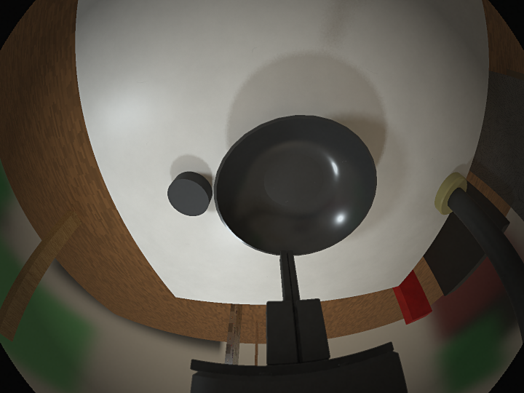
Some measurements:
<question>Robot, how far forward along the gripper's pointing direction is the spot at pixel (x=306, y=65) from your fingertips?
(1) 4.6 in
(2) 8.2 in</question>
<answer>1</answer>
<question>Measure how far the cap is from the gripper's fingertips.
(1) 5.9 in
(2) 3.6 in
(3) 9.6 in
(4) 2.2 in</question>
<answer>1</answer>
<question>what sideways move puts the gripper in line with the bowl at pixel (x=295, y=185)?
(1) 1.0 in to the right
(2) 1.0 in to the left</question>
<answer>1</answer>
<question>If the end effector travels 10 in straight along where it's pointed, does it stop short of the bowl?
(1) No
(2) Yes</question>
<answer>1</answer>
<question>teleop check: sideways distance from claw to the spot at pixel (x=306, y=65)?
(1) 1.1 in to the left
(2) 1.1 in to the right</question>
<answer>2</answer>
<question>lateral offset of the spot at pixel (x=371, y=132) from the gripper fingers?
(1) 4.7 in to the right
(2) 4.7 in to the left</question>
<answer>1</answer>
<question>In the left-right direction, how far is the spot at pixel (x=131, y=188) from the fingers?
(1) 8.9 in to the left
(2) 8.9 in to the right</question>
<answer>1</answer>
